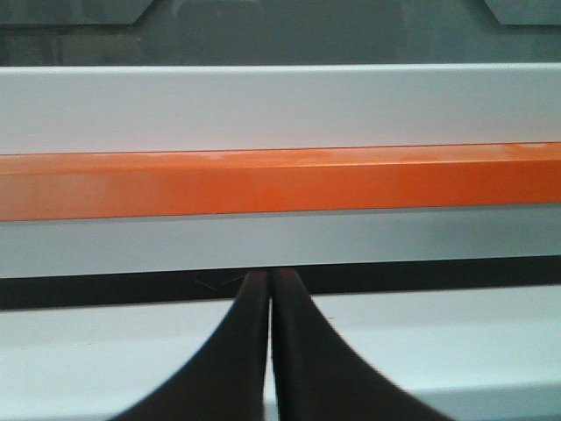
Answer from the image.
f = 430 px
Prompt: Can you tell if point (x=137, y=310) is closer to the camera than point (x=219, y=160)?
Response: No.

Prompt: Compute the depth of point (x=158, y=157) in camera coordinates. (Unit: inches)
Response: 7.4

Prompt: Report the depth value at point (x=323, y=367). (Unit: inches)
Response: 2.8

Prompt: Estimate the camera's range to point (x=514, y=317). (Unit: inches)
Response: 8.3

